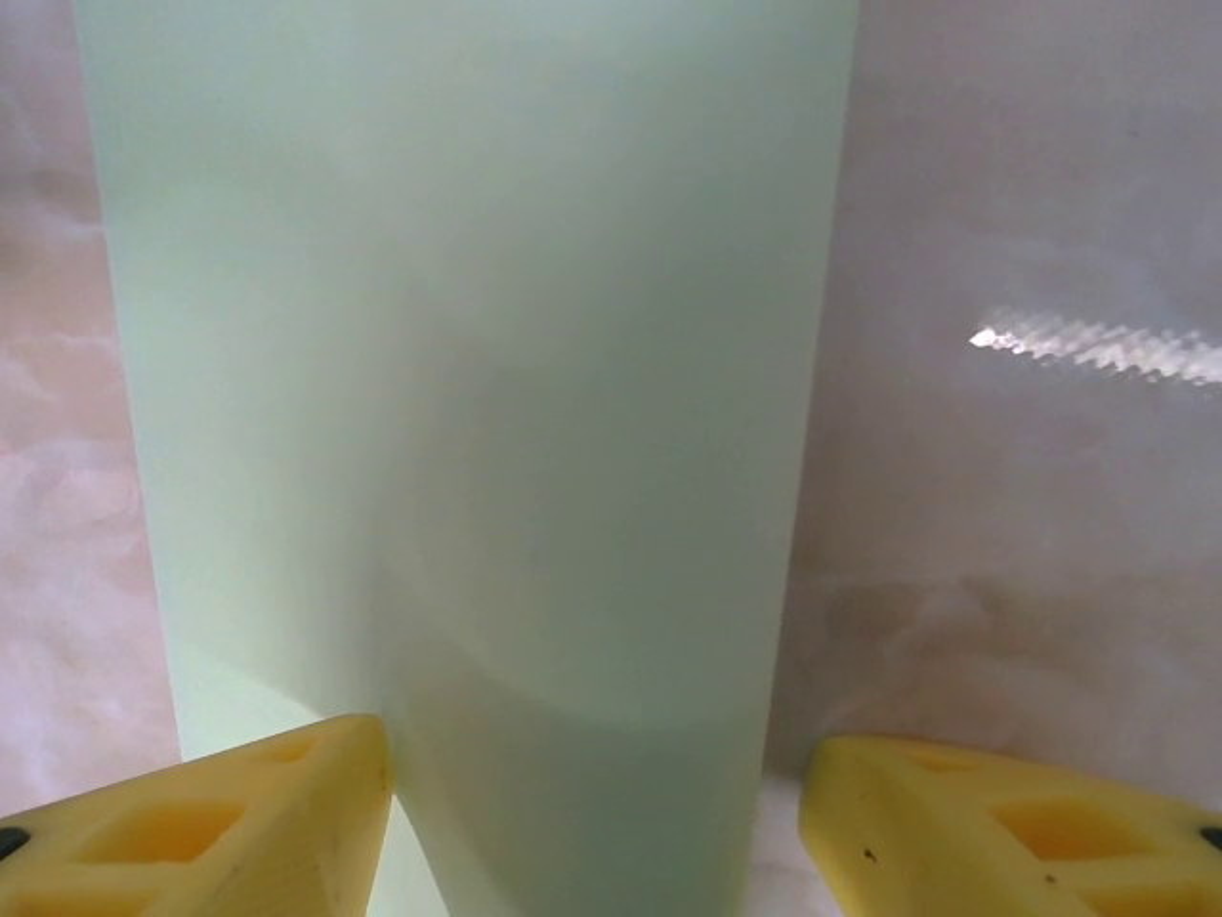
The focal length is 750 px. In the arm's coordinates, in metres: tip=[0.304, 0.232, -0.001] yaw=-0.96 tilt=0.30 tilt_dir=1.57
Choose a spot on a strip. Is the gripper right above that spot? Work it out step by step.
Strip: at (480, 383)
Where the gripper would land: (616, 750)
Gap right in the image ≈ -0.011 m
Gap up in the image ≈ 0.047 m
Image right, in the arm's axes = (cos(yaw), sin(yaw)) = (cos(-0.96), sin(-0.96)) = (0.574, -0.819)
Image up, in the arm's axes = (-sin(yaw), cos(yaw)) = (0.819, 0.574)
Move = gap right × image right + gap up × image up = -0.011 × (0.574, -0.819) + 0.047 × (0.819, 0.574) = (0.032, 0.036) m
Target = tip + move = (0.304, 0.232) + (0.032, 0.036) = (0.336, 0.268) m
Distance to move = √(0.032² + 0.036²) = 0.048 m
Lined up (within 0.02 m)? 0.048 ≥ 0.02, so no
